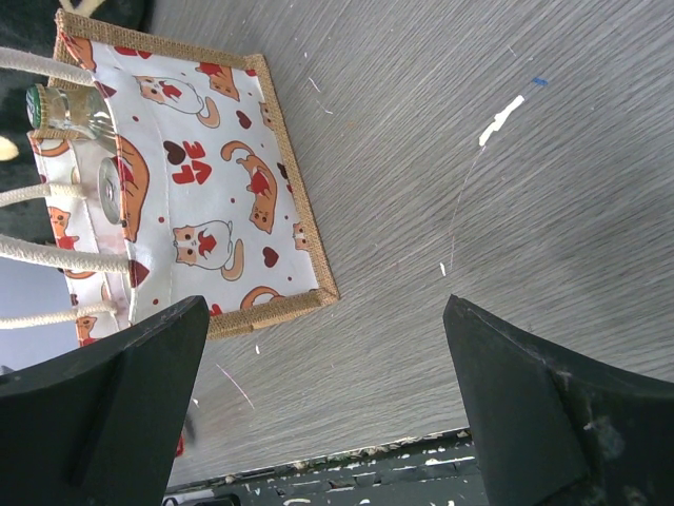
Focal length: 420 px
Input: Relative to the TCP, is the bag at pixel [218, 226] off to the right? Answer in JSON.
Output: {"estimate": false}
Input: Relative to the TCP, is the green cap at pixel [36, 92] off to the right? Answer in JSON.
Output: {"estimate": false}
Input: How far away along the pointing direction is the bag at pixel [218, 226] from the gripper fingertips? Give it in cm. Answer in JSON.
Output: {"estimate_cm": 10.9}
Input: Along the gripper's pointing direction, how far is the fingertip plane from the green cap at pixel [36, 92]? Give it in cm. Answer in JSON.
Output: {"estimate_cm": 15.8}
